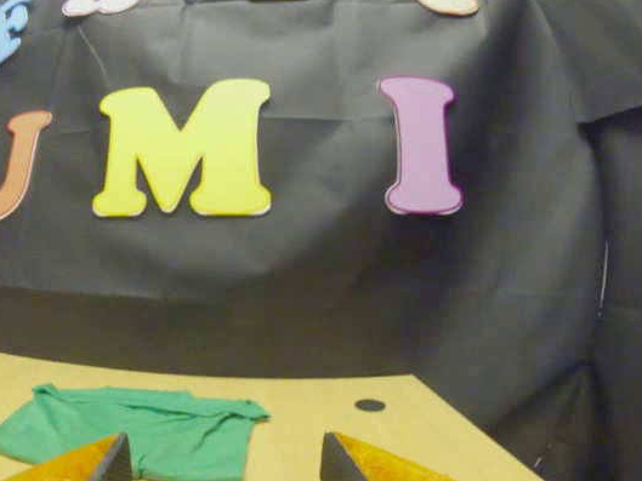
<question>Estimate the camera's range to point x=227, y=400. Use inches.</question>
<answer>around 22.5in</answer>
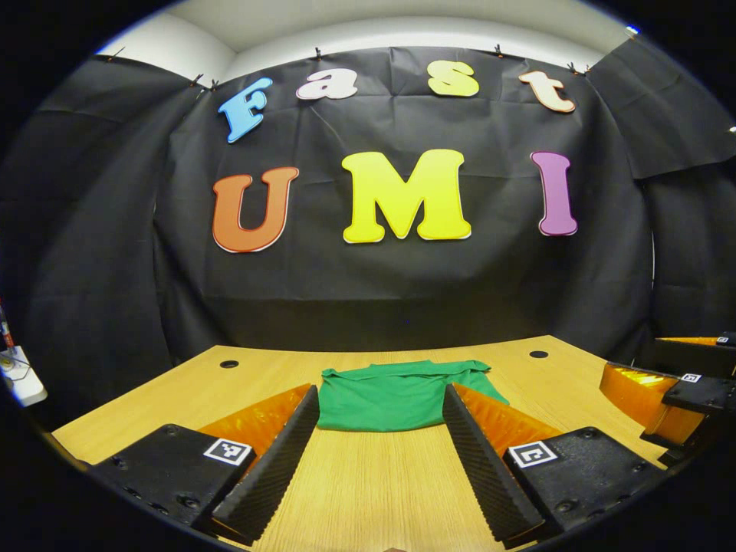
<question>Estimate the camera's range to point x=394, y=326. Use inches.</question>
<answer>around 25.7in</answer>
